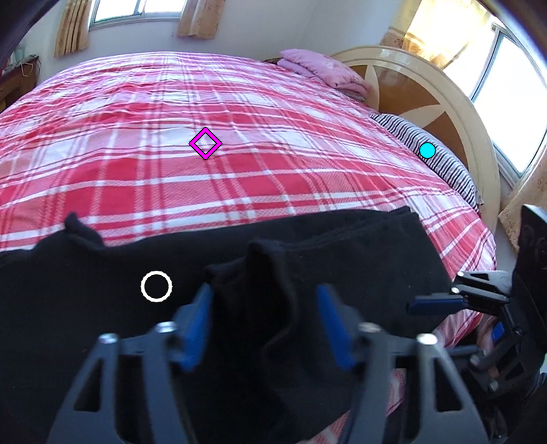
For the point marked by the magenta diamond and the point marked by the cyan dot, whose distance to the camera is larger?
point marked by the cyan dot
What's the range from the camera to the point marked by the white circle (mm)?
97
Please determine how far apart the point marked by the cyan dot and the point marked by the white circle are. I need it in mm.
887
